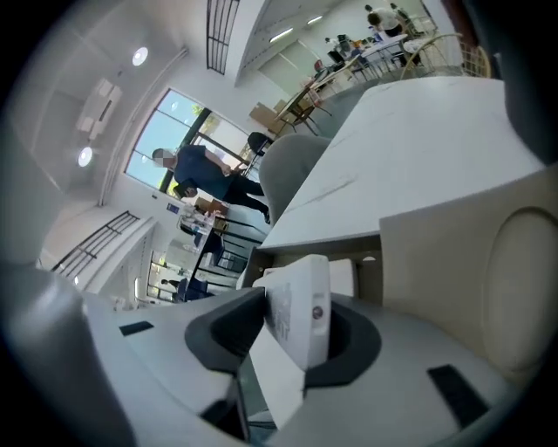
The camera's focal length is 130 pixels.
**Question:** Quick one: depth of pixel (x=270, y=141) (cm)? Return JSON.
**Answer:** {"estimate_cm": 306}

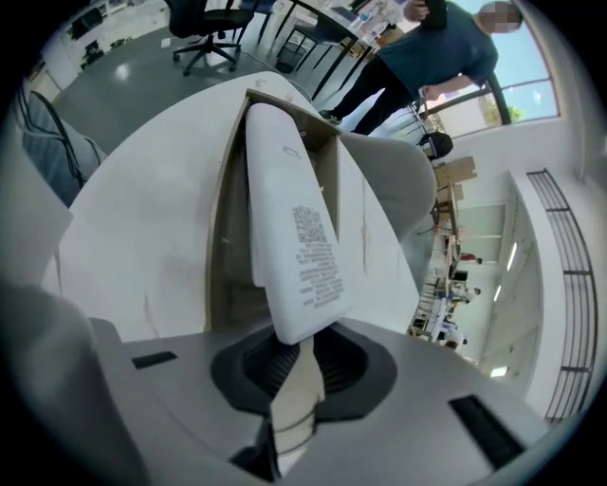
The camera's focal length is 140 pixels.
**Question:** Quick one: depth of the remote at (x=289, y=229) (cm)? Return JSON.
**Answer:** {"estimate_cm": 7}

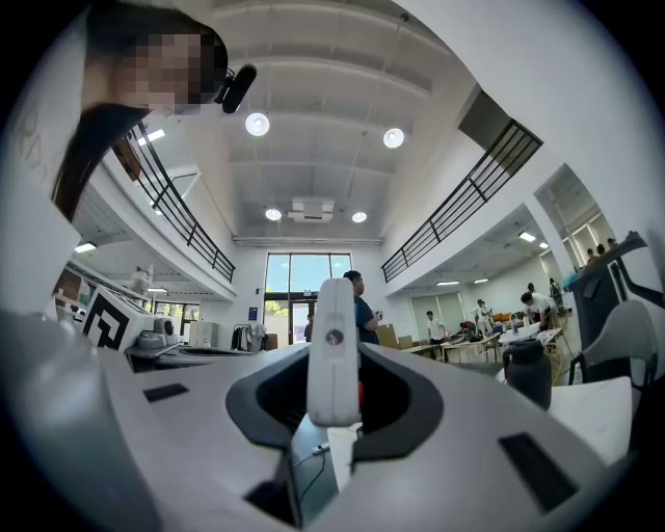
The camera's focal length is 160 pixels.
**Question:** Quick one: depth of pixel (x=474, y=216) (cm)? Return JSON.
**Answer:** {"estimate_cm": 239}

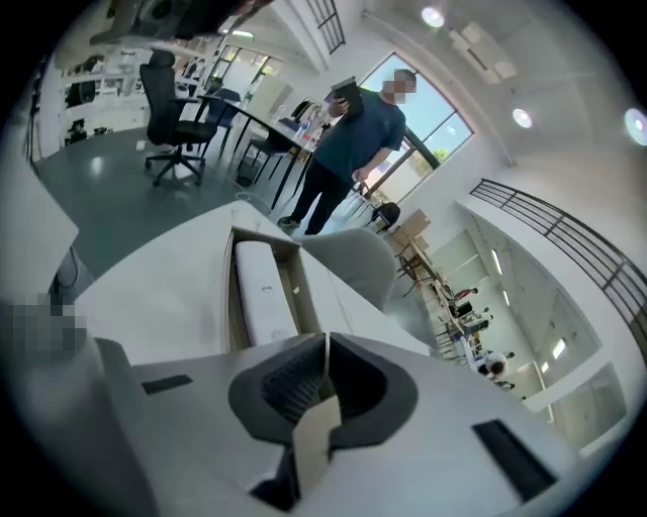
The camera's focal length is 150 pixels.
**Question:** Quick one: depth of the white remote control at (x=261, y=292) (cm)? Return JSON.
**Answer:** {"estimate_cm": 14}

